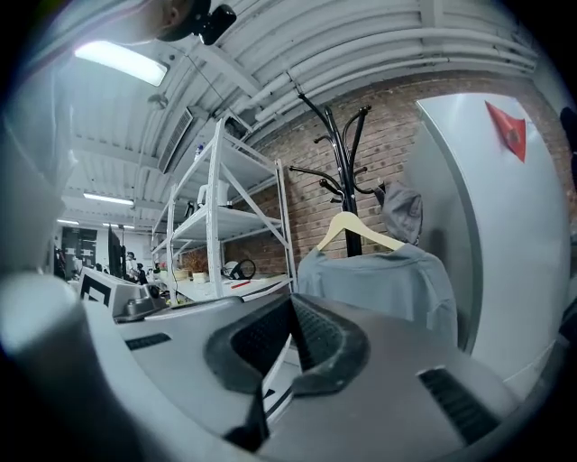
Prompt: What's the z-distance of the surface at (358, 225) from the camera?
A) 213 mm B) 342 mm
Response: B) 342 mm

Prompt: how far apart the surface at (239, 285) and the surface at (270, 228)
A) 1898 mm B) 880 mm C) 408 mm
Response: C) 408 mm

Prompt: Could you estimate how far the surface at (215, 134) is from the camera?
A) 1349 mm B) 2818 mm C) 5884 mm D) 646 mm
Response: D) 646 mm

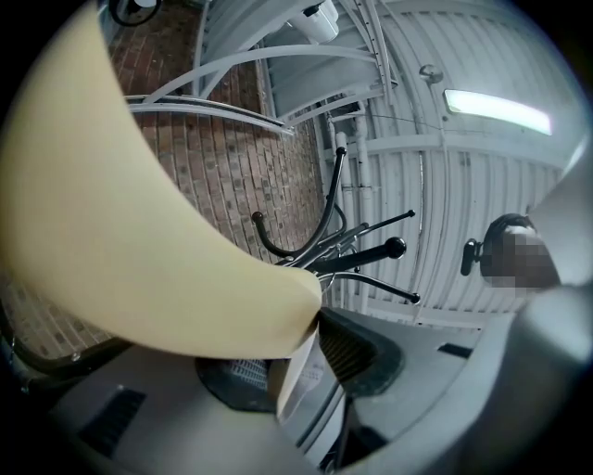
Prompt: What's the z-distance of the surface at (327, 158) from the camera?
A) 1331 mm B) 773 mm C) 449 mm
Response: A) 1331 mm

Prompt: how far apart the surface at (228, 120) and the surface at (413, 278)
A) 2221 mm B) 1104 mm
Response: A) 2221 mm

Prompt: Could you estimate how far the surface at (228, 223) is from the camera?
A) 154 mm B) 302 mm C) 593 mm
Response: C) 593 mm

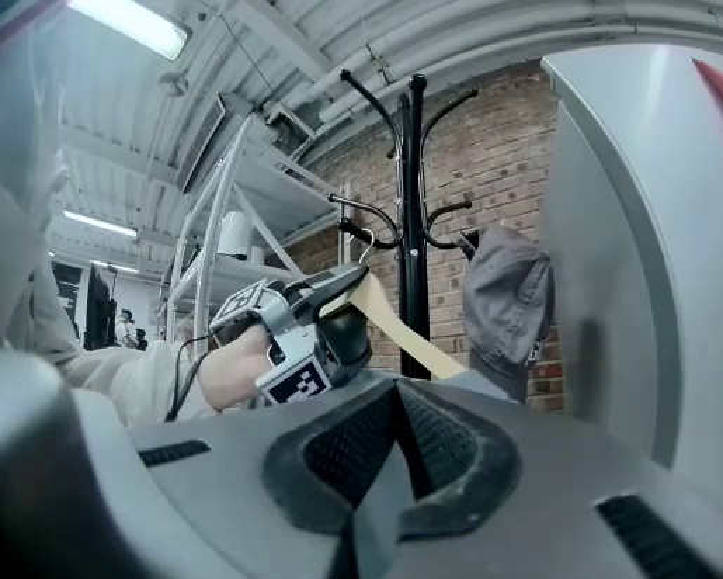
Prompt: What's the z-distance of the surface at (579, 360) from the camera?
A) 335 mm B) 172 mm
Response: A) 335 mm

Prompt: how far apart the surface at (301, 103) and the surface at (277, 388)
A) 1555 mm B) 4415 mm C) 7441 mm D) 2620 mm
Response: A) 1555 mm

Prompt: Could you estimate how far the surface at (207, 173) is from the camera?
A) 1044 mm B) 1677 mm C) 2692 mm
Response: B) 1677 mm

